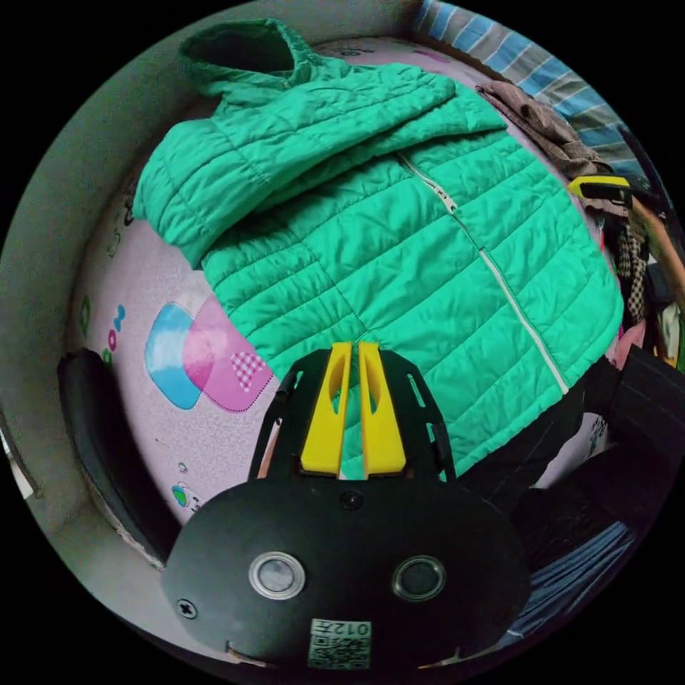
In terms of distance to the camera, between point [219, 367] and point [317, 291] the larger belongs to point [219, 367].
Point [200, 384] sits 8.1in from the camera.
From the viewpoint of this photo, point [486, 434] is 7.0in away.
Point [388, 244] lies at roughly 6.3in from the camera.
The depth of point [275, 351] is 6.1in.
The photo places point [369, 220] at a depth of 6.1in.
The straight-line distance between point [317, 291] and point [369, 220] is 3.1in.
